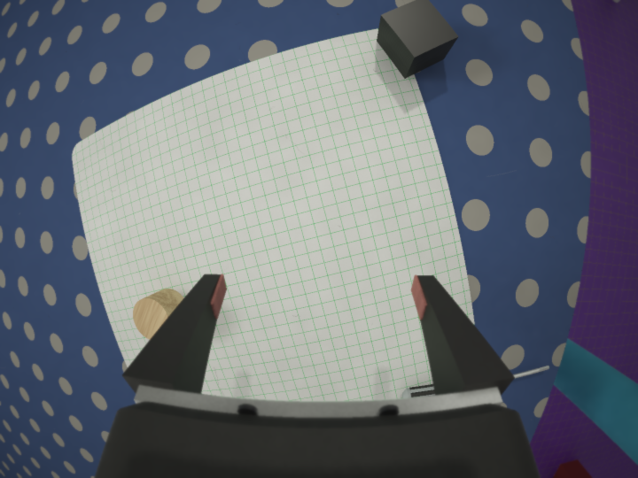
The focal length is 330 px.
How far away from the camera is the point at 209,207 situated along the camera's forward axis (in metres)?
0.210

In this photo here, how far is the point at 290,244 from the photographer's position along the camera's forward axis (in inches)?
8.16

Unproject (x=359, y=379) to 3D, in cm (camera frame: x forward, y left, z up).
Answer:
(21.2, -2.8, -9.8)

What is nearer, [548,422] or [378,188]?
[378,188]

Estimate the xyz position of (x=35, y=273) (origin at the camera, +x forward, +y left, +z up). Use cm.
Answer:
(23.2, 27.6, -3.4)

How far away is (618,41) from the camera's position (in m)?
0.714

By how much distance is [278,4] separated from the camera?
19.3 centimetres

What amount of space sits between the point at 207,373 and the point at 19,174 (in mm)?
271

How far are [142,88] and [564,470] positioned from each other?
5.618ft

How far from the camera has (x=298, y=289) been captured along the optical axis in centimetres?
21.0

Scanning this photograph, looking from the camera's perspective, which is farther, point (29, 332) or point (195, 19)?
point (29, 332)

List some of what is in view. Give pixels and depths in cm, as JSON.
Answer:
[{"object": "cylinder", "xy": [155, 311], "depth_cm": 19.0}, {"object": "cube", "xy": [415, 36], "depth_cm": 15.6}]

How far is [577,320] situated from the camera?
2.745 feet

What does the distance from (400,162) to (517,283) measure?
119 mm

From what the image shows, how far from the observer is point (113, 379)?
0.233m

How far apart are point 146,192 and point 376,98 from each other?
17.2cm

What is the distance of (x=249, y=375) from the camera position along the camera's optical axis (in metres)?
0.219
